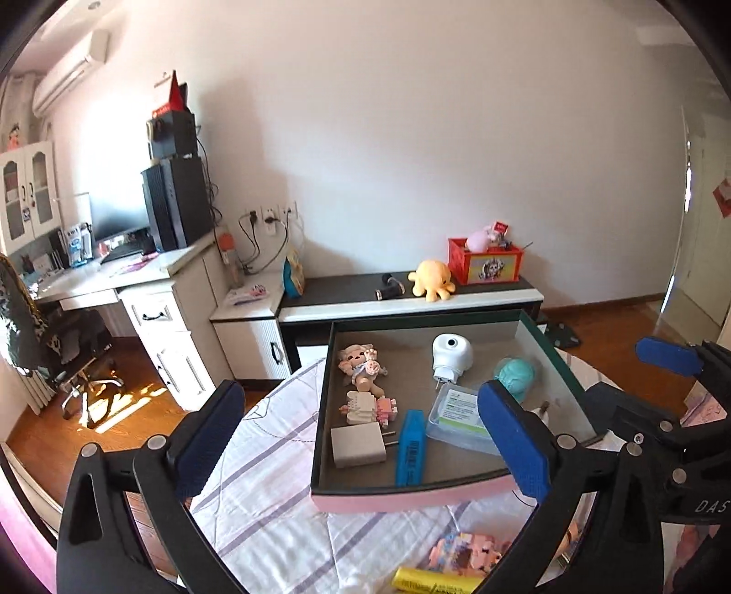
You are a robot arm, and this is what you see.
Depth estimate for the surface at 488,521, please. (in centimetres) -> Roughly 17.3 centimetres.
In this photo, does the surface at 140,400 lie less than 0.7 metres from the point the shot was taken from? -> No.
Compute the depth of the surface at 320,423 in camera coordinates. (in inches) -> That's 9.5 inches.
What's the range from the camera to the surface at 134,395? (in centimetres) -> Approximately 117.8 centimetres.
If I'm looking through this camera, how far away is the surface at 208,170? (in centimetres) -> I'd estimate 112.2 centimetres.
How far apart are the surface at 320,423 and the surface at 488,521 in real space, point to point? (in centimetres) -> Estimated: 18.5 centimetres.
